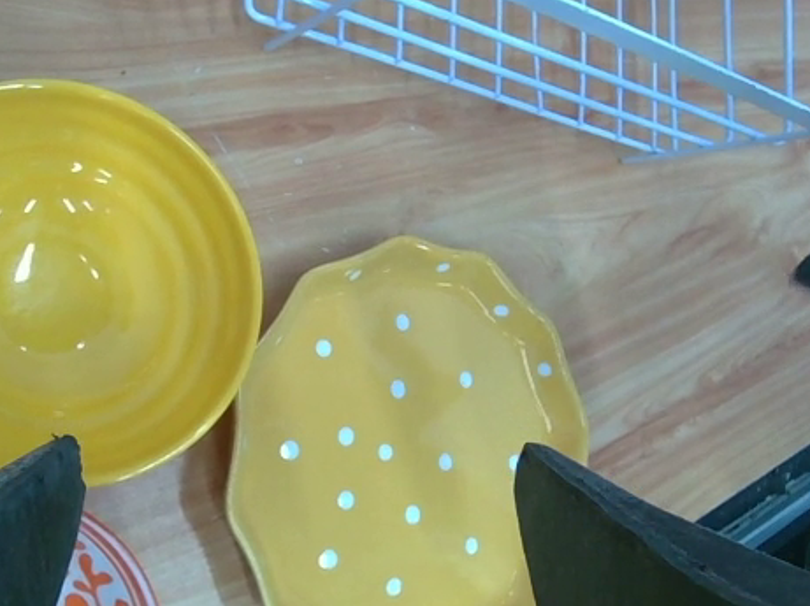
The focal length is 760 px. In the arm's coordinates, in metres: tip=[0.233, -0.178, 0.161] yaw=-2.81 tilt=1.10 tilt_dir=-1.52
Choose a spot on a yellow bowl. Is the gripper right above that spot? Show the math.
Yellow bowl: at (51, 264)
Where the gripper would land: (143, 460)
Gap right in the image ≈ -0.026 m
Gap up in the image ≈ 0.066 m
Image right, in the arm's axes = (cos(yaw), sin(yaw)) = (cos(-2.81), sin(-2.81)) = (-0.946, -0.326)
Image up, in the arm's axes = (-sin(yaw), cos(yaw)) = (0.326, -0.946)
Move = gap right · image right + gap up · image up = -0.026 · (-0.946, -0.326) + 0.066 · (0.326, -0.946) = (0.046, -0.054) m
New position = tip + move = (0.233, -0.178) + (0.046, -0.054) = (0.279, -0.232) m
Length of the move = √(0.046² + (-0.054)²) = 0.071 m
Lined up (within 0.02 m)? 0.071 ≥ 0.02, so no
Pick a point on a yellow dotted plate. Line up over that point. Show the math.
Yellow dotted plate: at (408, 382)
Where the gripper would land: (143, 460)
Gap right in the image ≈ 0.133 m
Gap up in the image ≈ 0.038 m
Image right, in the arm's axes = (cos(yaw), sin(yaw)) = (cos(-2.81), sin(-2.81)) = (-0.946, -0.326)
Image up, in the arm's axes = (-sin(yaw), cos(yaw)) = (0.326, -0.946)
Move = gap right · image right + gap up · image up = 0.133 · (-0.946, -0.326) + 0.038 · (0.326, -0.946) = (-0.113, -0.079) m
New position = tip + move = (0.233, -0.178) + (-0.113, -0.079) = (0.120, -0.257) m
Length of the move = √((-0.113)² + (-0.079)²) = 0.138 m
Lined up already (within 0.02 m)? 0.138 ≥ 0.02, so no
